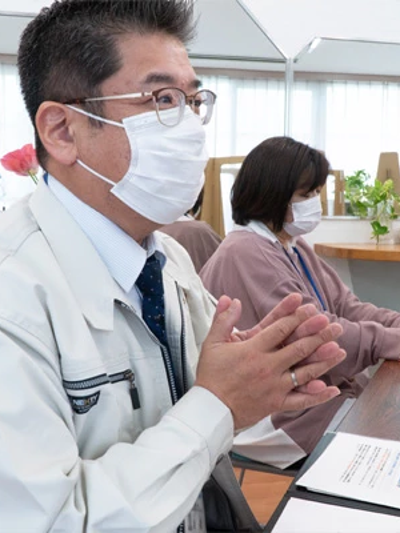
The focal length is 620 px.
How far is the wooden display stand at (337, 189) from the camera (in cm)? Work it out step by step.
Edges: (333, 169), (334, 215)
Actual size: about 38.0 cm
Apparent size = sqrt((334 - 333)^2 + (215 - 169)^2) = 46 px
Distance from the camera = focal length * actual size / apparent size = 620 * 38.0 / 46 = 512.2 cm
